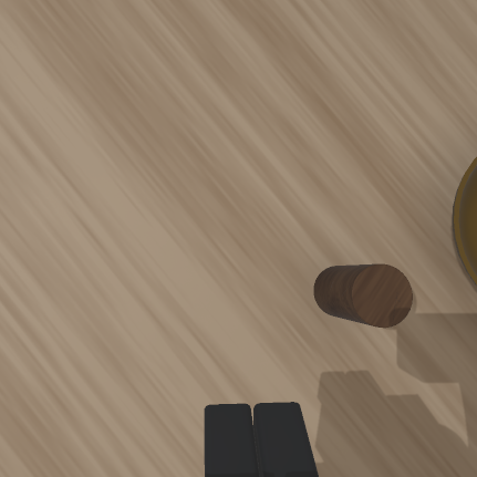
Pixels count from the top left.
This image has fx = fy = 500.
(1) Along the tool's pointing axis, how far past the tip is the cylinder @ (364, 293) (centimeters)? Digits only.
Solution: 10.7
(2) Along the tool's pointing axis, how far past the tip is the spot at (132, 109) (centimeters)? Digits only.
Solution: 20.2
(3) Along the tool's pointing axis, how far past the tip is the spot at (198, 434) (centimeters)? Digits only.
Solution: 12.0
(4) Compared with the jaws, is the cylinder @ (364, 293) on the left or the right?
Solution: right
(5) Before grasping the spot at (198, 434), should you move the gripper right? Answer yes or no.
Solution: No
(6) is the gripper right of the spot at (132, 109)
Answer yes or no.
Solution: Yes
